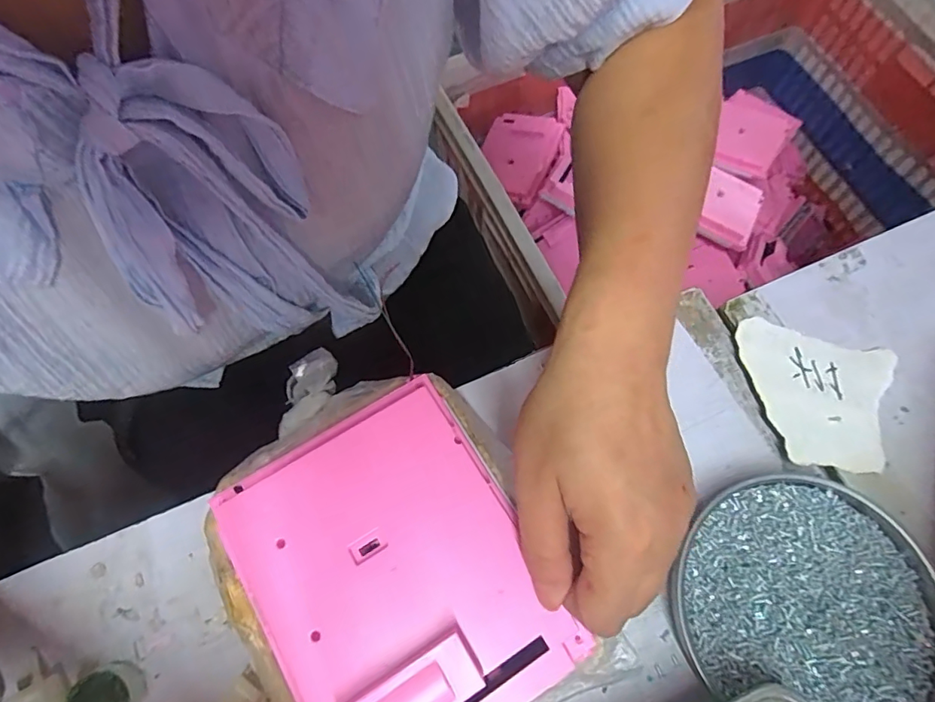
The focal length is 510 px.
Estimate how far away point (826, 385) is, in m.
0.316
